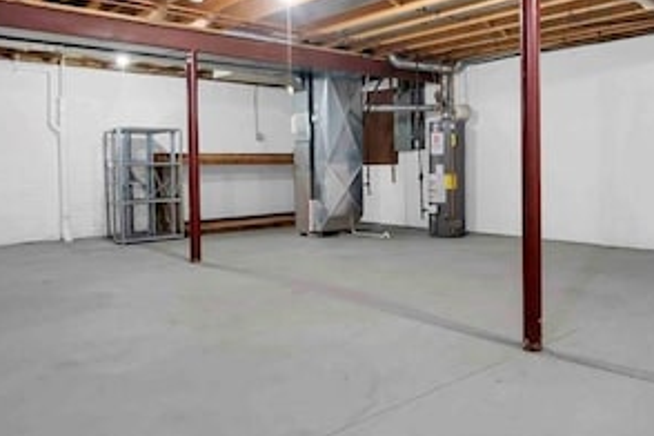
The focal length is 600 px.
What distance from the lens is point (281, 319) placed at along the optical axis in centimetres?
398

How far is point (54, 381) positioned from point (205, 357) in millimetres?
629

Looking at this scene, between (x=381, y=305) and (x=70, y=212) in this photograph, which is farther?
(x=70, y=212)

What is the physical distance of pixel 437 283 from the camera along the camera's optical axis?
4789 millimetres

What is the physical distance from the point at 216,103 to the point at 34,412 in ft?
23.6

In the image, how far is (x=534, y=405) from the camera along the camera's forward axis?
7.62 feet

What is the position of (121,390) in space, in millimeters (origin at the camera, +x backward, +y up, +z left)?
(-2943, -722, 826)

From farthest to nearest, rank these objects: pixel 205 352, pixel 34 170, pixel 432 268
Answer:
pixel 34 170, pixel 432 268, pixel 205 352

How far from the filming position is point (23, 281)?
5.85m

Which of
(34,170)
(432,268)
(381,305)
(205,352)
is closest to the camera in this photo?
(205,352)

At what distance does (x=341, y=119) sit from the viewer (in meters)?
8.29

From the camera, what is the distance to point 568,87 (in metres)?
6.62

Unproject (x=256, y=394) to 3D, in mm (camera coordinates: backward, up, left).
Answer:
(-2735, -730, 251)

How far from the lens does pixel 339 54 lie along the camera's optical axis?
746cm

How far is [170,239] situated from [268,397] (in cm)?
626

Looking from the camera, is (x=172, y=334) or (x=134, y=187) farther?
(x=134, y=187)

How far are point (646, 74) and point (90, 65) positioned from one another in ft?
23.6

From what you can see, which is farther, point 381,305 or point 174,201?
point 174,201

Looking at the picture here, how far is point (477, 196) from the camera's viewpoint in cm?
799

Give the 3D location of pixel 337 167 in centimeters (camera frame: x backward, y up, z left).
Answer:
(-828, 70, -21)

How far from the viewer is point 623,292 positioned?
4086mm

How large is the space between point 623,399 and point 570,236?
190 inches

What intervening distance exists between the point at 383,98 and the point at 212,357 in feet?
20.2
